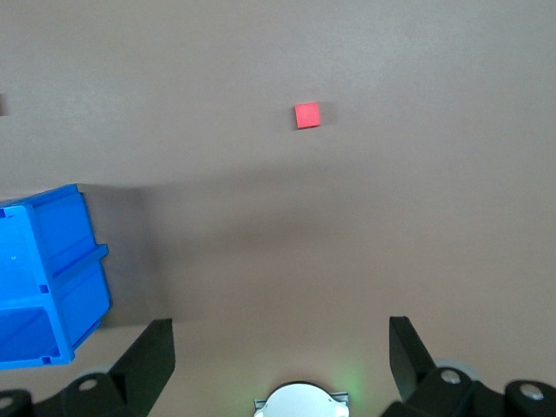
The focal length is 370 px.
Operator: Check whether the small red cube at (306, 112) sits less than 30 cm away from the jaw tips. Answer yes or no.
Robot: No
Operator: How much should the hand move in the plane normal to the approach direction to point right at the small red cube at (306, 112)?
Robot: 1.6 cm right, 13.1 cm up
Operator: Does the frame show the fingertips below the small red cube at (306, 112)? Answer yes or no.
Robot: Yes
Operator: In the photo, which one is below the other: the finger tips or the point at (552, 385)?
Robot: The point at (552, 385)
